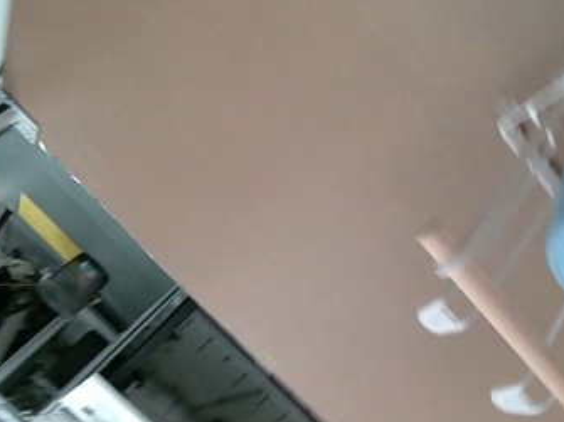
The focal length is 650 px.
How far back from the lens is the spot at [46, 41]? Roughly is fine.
75 cm
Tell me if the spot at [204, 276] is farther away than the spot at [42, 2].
yes
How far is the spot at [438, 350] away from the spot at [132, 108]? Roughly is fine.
41 cm
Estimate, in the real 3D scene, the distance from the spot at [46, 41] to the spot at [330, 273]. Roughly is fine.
40 cm
